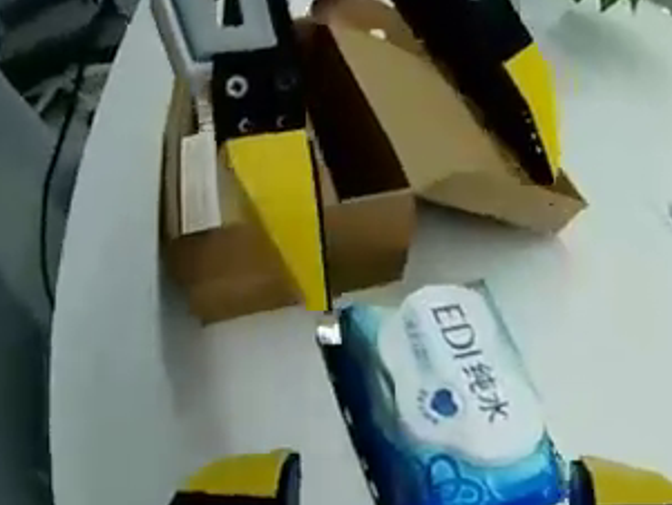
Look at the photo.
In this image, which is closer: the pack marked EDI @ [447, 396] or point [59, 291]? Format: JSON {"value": "pack marked EDI @ [447, 396]"}
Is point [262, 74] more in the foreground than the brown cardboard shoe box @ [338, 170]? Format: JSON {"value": true}
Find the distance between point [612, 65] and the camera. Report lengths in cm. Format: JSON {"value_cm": 60.4}
